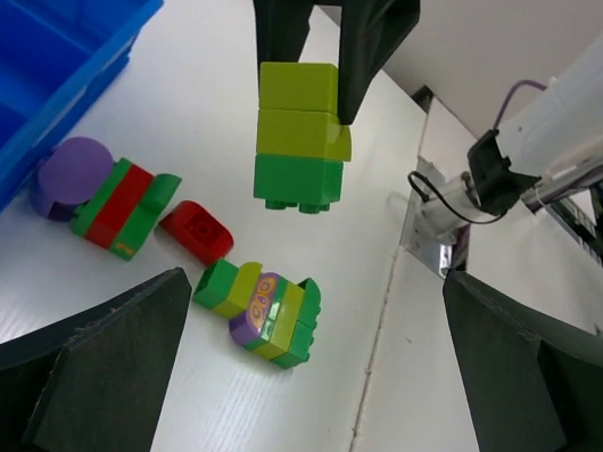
**To swap the places of the green brick at pixel (85,214) and the green lego at pixel (290,85), which way in the image must the green brick at pixel (85,214) move, right or left?**
Right

**If a portrait-mode effect kept the foreground crisp and blurred the background, which of the green lego at pixel (290,85) or the red lego at pixel (189,224) would end up blurrier?**
The red lego

**To bring the camera into contact with one of the green lego at pixel (290,85) or the red lego at pixel (189,224), which needs less travel?**
The green lego

**After the wrist spins the camera half a turn around its viewing axis, where would the green lego at pixel (290,85) be relative to the red lego at pixel (189,224): left or right?**
Left

**Which is nearer to bumping into the top border of the picture: the green lego at pixel (290,85) or the green brick at pixel (85,214)?**
The green lego

**Answer false or true: the green brick at pixel (85,214) is to the left of the yellow-green lego at pixel (292,133).**
True

